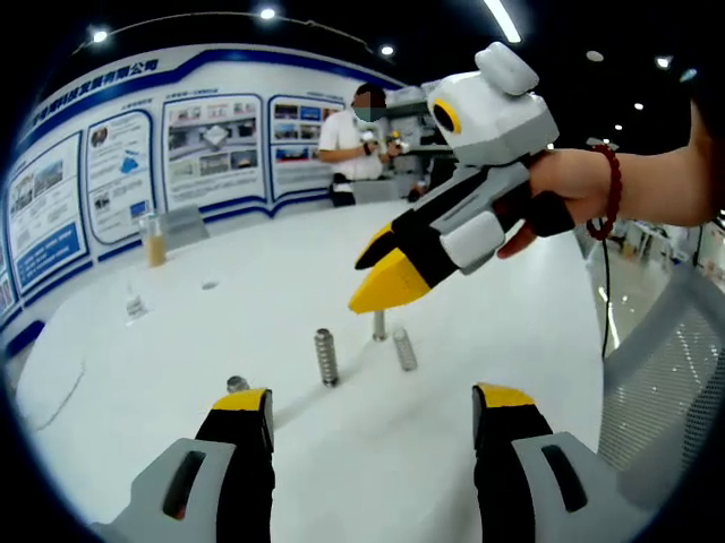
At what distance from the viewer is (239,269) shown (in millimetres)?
479

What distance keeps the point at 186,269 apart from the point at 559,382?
76.5cm

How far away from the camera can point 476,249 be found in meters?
0.12

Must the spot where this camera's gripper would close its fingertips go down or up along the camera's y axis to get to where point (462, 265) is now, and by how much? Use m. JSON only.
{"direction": "up", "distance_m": 0.065}

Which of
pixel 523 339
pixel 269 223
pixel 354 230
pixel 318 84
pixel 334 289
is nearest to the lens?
pixel 523 339

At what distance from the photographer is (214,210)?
1732mm

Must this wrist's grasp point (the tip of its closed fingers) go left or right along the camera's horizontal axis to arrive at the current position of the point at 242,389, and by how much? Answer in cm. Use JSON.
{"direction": "left", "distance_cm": 8.6}

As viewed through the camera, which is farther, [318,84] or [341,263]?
[318,84]

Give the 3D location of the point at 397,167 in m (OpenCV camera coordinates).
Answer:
(0.339, -1.278, 2.598)

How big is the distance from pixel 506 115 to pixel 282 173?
2.40 meters

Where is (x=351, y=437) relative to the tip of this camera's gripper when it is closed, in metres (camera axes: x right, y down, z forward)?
(-0.016, 0.062, 0.036)

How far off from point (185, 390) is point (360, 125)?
1.66 meters

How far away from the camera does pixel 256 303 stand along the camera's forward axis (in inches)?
13.47

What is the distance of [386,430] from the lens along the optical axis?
0.16 m

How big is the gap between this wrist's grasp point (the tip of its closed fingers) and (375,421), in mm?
74

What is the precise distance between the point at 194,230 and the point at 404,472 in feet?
6.00

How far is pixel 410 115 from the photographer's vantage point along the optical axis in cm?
252.3

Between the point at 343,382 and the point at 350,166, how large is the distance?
5.083 ft

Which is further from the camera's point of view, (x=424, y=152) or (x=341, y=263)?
(x=424, y=152)

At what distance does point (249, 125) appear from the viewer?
1.67m

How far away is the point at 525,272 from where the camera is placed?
16.36 inches

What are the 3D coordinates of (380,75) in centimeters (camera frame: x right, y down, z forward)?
(16.6, -279.7, 245.6)

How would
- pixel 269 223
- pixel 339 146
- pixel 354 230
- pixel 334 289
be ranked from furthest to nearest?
pixel 339 146
pixel 269 223
pixel 354 230
pixel 334 289

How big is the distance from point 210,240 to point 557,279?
3.624 feet

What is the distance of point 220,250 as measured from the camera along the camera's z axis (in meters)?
0.65

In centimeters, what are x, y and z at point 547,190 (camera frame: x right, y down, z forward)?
(11.4, -5.5, 11.4)
